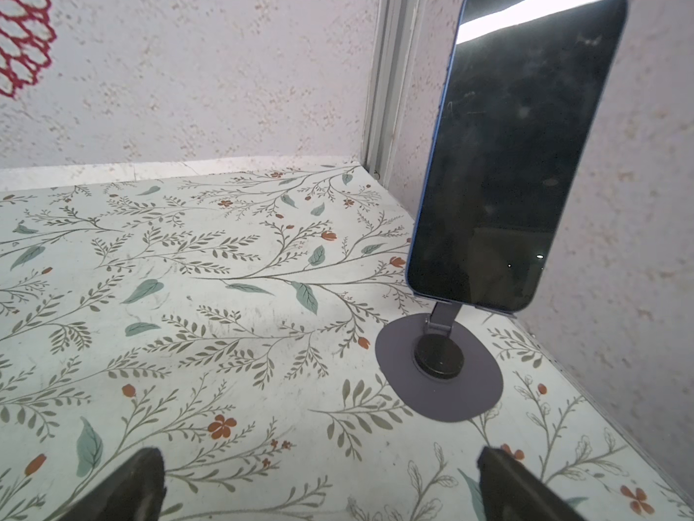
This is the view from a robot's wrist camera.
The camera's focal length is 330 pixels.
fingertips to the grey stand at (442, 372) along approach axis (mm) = 110
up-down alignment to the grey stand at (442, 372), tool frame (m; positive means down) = 0.066
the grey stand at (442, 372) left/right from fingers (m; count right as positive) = 0.083
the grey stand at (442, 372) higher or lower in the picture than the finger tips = higher
